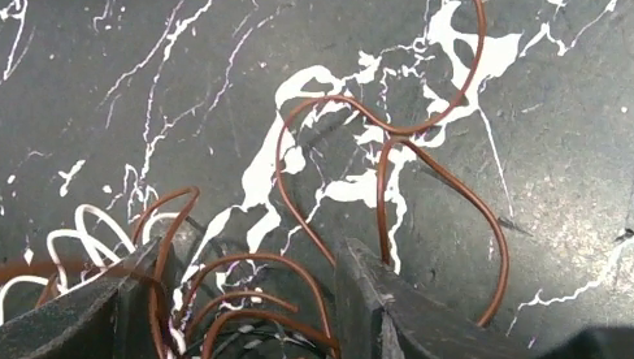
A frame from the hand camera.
What is the direct line distance between the spot at pixel (122,109) and the spot at pixel (238,73), in centimetres?

approx 4.9 cm

Say which is nearer to the lens: the spot at pixel (238,73) or the spot at pixel (504,251).

The spot at pixel (504,251) is closer.

What's the straight distance from the spot at pixel (504,251) over to the spot at pixel (346,59), in centimetres?

Approximately 7.5 cm.

How far off is the spot at pixel (122,109) from whoever took this picture, in centimetres?

20.7 cm.

If I'm looking through this camera, how far away is the spot at pixel (346,59), in centimetres?

About 17.9 cm.

Work out how far the spot at pixel (386,143) is from the camera's viewpoint. Give it in centimetres.

The depth is 16.9 cm.

